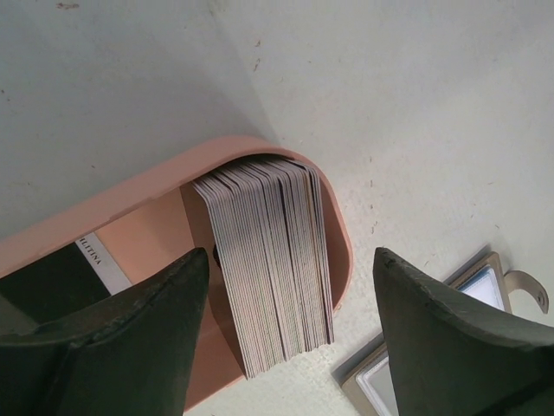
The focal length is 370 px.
How far does the camera sit from pixel (116, 88)?
A: 156 mm
B: 270 mm
A

How far does pixel (486, 204) lie from the point of view of this shot?
A: 435 mm
B: 714 mm
C: 265 mm
D: 1171 mm
C

Work out whether pixel (340, 330) or pixel (74, 123) is the more distant one.
A: pixel (340, 330)
B: pixel (74, 123)
A

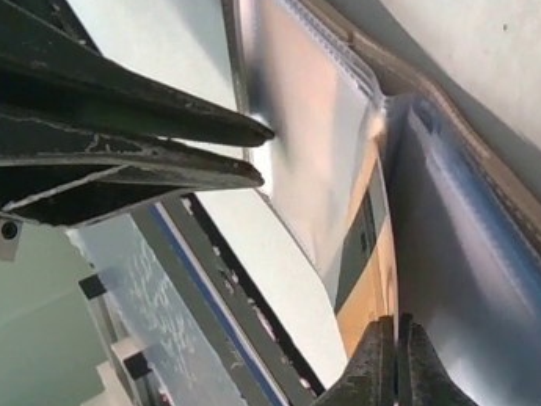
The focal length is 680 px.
How far does the camera sit from pixel (112, 152)?
A: 190 mm
B: 71 mm
C: 44 mm
D: 116 mm
A

How far does pixel (457, 192) lie from the point of view of this shot?
A: 270 mm
B: 129 mm
B

Work out whether pixel (457, 195) or pixel (151, 392) is the more distant one.
A: pixel (457, 195)
B: pixel (151, 392)
B

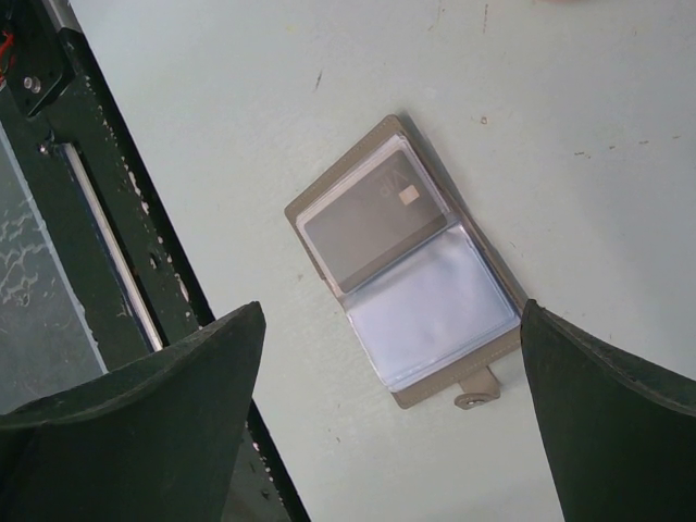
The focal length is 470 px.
How far does the camera sit from pixel (504, 226)?
A: 429 mm
B: 102 mm
C: 165 mm
D: 266 mm
D

How far does pixel (298, 199) lie from the point of view of this shot?
A: 325 mm
B: 191 mm
A

Work out whether pixel (44, 348) or pixel (278, 187) is the more distant one.
A: pixel (278, 187)
B: pixel (44, 348)
B

